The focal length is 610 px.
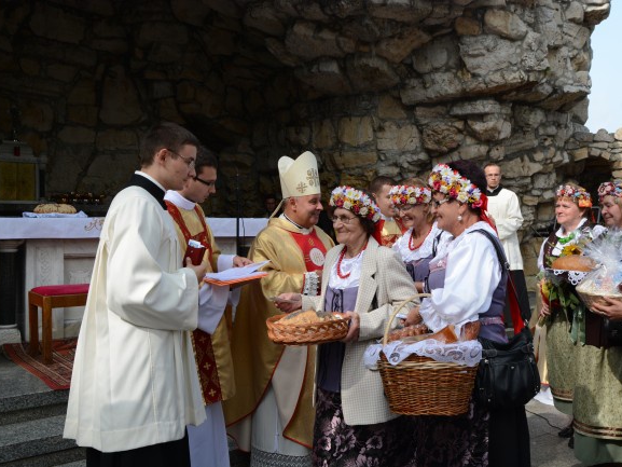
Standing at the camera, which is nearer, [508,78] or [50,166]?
[508,78]

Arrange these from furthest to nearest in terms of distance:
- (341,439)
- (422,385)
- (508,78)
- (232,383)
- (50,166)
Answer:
(50,166), (508,78), (232,383), (341,439), (422,385)

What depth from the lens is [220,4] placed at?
901cm

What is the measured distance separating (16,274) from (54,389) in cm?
190

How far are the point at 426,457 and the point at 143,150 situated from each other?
1912 mm

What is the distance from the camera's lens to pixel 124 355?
7.81 feet

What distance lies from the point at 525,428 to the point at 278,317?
131 centimetres

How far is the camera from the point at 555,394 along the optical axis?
15.5 feet

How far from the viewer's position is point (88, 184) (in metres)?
10.5

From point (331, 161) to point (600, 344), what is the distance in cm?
600

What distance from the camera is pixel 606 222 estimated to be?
575cm

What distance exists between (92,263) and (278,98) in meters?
5.50

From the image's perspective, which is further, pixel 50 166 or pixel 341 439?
pixel 50 166

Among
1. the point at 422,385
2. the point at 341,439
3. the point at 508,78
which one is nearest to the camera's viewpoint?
the point at 422,385

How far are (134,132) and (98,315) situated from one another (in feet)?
29.4

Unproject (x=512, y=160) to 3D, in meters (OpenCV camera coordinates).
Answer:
(3.04, -1.11, 9.22)

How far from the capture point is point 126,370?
2374 millimetres

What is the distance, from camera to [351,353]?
3120mm

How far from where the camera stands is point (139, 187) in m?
2.57

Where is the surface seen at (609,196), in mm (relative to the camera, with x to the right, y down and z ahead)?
(2673, -328, 5448)

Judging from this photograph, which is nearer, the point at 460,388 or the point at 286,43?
the point at 460,388

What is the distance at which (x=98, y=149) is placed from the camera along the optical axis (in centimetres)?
1063

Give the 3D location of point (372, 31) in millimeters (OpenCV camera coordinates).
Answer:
(817, -2680, 8144)
